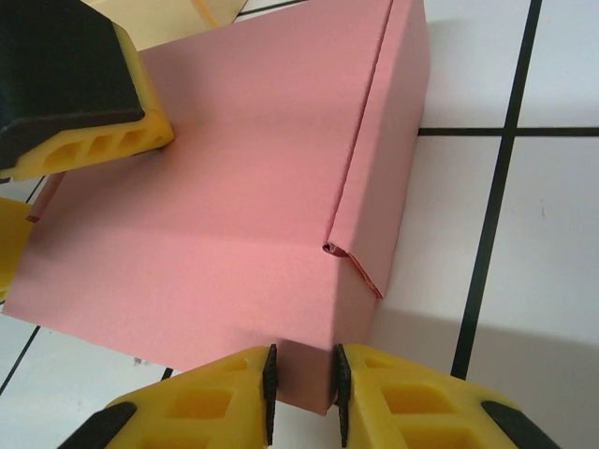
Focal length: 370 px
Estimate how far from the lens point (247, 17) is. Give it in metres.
About 0.244 metres.
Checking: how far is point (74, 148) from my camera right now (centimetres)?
About 10.1 centimetres from the camera.
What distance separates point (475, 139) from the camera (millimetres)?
Maybe 130 millimetres.
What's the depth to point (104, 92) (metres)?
Close to 0.100 metres.
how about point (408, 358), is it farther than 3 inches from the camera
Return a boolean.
true
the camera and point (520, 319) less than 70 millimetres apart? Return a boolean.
false
